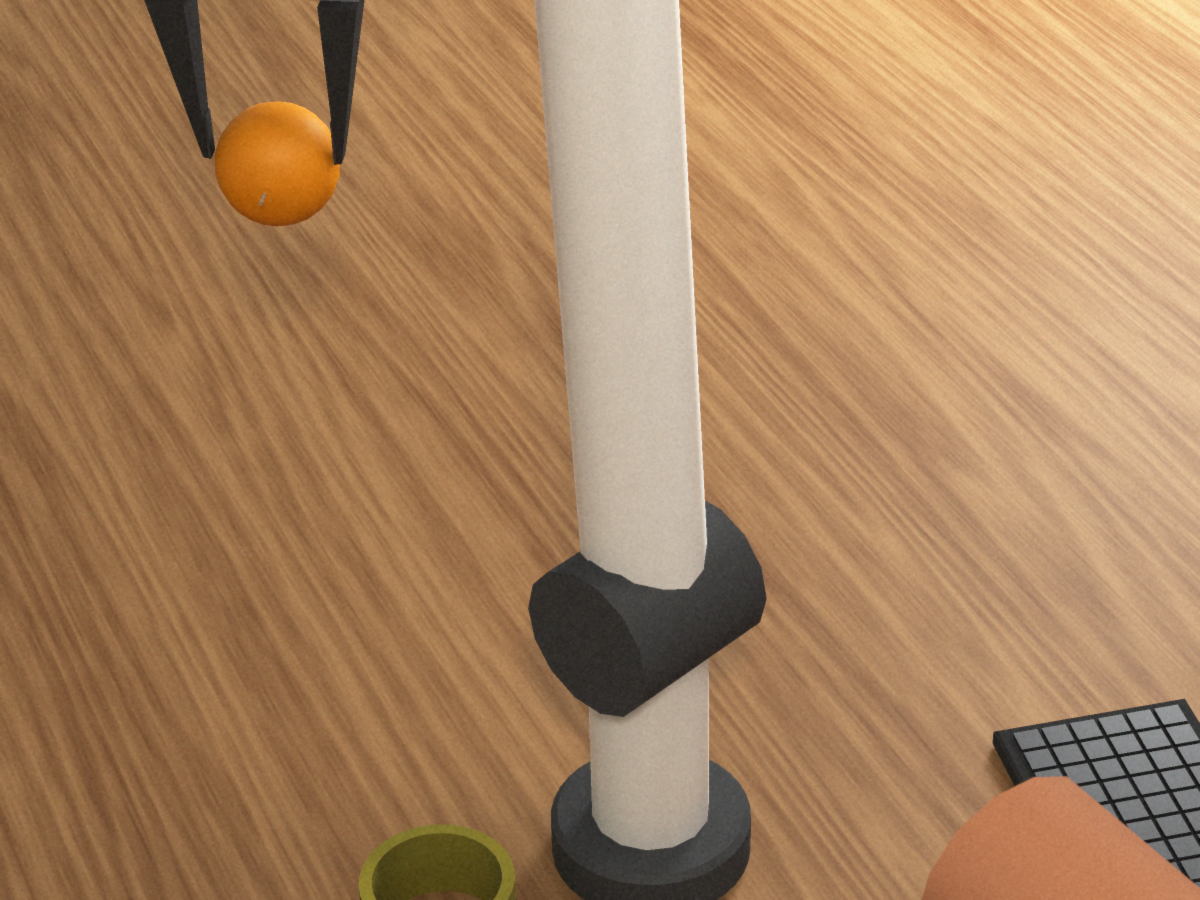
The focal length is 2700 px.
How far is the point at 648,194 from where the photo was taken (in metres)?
1.36

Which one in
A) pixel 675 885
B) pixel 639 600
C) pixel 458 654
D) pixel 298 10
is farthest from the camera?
pixel 298 10

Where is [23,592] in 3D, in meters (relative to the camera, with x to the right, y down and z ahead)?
(-0.401, 0.099, 1.876)

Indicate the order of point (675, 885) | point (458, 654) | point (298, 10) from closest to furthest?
point (675, 885) → point (458, 654) → point (298, 10)

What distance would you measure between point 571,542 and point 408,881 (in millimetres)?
363

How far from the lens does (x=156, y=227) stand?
7.467 feet

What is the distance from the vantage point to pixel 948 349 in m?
2.10

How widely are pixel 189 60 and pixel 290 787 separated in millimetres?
463

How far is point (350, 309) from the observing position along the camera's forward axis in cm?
216.4

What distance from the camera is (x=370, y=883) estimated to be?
61.76 inches

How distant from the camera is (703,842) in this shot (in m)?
1.61

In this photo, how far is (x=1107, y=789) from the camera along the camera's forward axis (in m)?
1.67

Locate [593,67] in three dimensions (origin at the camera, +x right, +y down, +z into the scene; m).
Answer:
(-0.003, -0.187, 1.320)

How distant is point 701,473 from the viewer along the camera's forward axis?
148.7 centimetres

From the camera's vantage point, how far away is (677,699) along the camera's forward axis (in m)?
1.54

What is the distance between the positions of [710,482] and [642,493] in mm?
509

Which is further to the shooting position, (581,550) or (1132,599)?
(1132,599)

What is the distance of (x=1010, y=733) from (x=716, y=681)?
198 millimetres

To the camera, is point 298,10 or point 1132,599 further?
point 298,10

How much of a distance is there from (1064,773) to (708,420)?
46.1cm

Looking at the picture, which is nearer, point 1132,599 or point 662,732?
point 662,732

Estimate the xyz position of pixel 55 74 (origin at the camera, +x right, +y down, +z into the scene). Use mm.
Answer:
(-506, -349, 2506)

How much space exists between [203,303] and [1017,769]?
82.4cm
